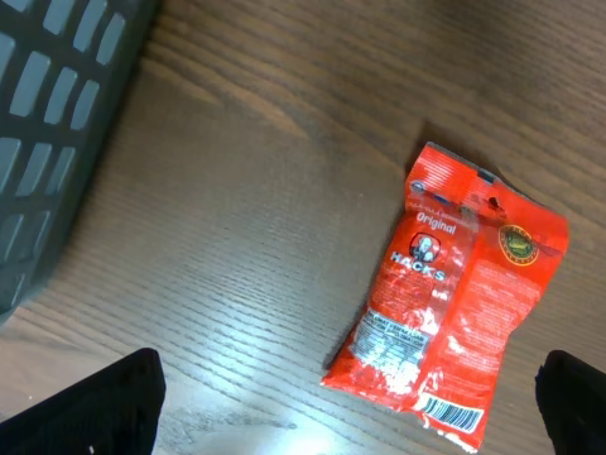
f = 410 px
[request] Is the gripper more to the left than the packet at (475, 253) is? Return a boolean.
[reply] True
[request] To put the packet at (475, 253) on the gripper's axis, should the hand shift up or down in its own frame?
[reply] Down
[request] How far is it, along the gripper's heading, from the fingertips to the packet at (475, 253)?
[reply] Approx. 14.1 cm
